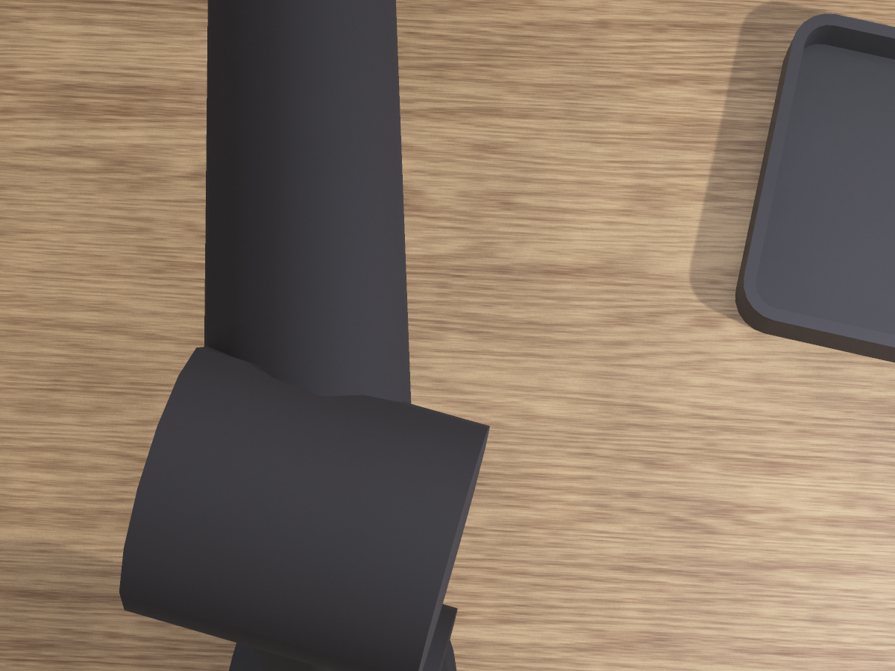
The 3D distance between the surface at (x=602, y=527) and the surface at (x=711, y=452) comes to 62 mm.
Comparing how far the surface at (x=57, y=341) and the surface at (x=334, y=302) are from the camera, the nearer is the surface at (x=334, y=302).
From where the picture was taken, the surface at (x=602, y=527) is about 968 mm away.
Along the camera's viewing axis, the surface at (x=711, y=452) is 976 mm out.
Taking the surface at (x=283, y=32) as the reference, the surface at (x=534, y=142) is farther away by 413 mm.
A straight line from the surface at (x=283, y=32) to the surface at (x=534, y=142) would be 422 mm long.
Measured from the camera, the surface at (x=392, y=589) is 522 mm away.
